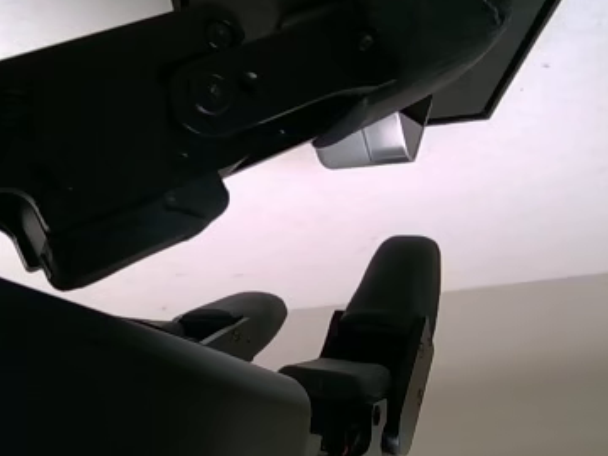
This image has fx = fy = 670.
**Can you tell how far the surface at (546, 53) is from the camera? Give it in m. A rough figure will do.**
0.26 metres

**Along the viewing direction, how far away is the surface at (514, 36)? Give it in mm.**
169 millimetres

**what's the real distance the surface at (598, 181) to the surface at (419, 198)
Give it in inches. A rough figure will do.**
4 inches

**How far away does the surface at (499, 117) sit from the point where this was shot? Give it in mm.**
309 millimetres

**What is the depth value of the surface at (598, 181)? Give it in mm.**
422 millimetres

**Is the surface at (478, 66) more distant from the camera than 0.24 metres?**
no

